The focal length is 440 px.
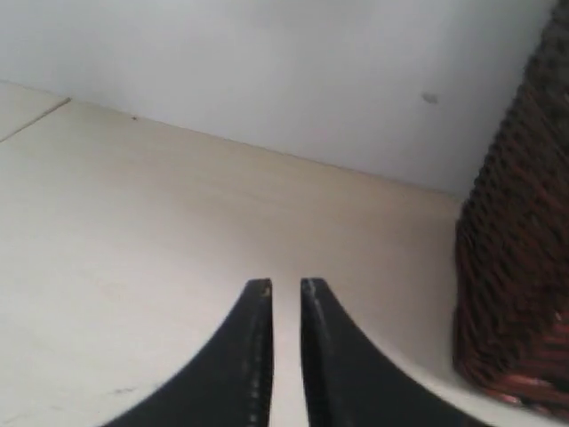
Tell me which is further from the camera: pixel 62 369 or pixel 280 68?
pixel 280 68

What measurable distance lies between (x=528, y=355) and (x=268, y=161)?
0.380 metres

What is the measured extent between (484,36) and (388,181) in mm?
203

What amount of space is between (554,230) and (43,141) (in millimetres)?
592

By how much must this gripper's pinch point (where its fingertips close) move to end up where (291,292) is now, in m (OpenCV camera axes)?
(0.006, 0.063, 0.301)

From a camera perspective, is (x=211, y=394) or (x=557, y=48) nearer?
(x=211, y=394)

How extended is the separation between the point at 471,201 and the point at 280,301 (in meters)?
0.221

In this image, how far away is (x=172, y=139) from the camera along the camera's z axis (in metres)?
0.617

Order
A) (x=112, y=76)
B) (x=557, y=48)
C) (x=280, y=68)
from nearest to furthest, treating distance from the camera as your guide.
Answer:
(x=557, y=48) → (x=280, y=68) → (x=112, y=76)

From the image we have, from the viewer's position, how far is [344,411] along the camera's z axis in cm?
6.3

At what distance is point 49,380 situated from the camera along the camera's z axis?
344 millimetres

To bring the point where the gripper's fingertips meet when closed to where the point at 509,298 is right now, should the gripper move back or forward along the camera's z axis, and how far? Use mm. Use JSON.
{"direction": "forward", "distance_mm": 174}

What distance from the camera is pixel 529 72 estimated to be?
346 mm

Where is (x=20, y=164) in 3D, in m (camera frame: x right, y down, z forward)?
(-0.328, -0.037, 0.554)

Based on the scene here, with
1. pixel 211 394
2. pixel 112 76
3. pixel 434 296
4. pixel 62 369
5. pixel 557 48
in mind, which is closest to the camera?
pixel 211 394

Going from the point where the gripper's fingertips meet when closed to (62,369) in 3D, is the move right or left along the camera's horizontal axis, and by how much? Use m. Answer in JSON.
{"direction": "left", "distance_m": 0.177}

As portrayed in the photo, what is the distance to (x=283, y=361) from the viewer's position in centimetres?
36.4

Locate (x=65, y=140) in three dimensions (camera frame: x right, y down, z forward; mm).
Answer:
(-294, -71, 597)

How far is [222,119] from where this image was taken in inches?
23.81

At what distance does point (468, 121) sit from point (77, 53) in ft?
1.742

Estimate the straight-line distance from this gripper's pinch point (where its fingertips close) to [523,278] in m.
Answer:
0.224

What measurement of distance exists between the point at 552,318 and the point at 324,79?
1.134 ft

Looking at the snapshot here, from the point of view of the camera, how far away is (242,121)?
1.952 feet

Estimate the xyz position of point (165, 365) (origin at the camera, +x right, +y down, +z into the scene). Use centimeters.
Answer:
(-9.5, 13.9, 35.8)

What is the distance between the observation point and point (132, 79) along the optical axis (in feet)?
2.040

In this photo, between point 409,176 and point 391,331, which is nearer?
point 391,331

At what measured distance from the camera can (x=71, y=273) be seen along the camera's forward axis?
425 mm
